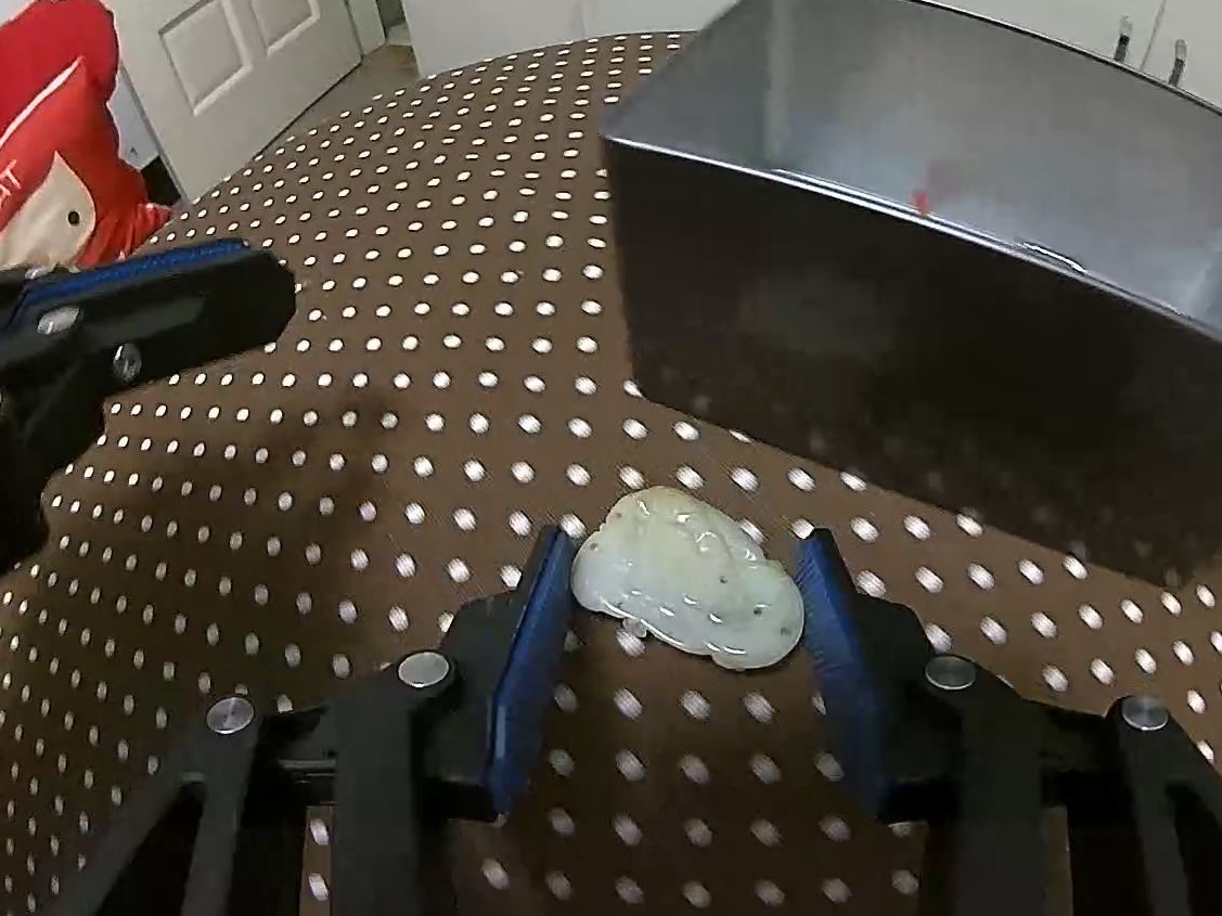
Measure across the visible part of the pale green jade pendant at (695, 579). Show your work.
Actual size ≈ 2.6 cm
Edge pixels: (667, 644), (725, 514)
Size in pixels = √((725 − 667)² + (644 − 514)²) = 142 px
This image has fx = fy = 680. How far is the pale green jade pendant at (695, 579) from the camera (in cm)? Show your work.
Depth = focal length × actual size / size in pixels = 680 × 2.6 / 142 = 12.5 cm
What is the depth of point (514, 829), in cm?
9.6
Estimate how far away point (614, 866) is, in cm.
9.2
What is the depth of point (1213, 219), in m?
0.13
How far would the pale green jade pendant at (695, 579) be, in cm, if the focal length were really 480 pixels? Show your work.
Depth = focal length × actual size / size in pixels = 480 × 2.6 / 142 = 8.8 cm
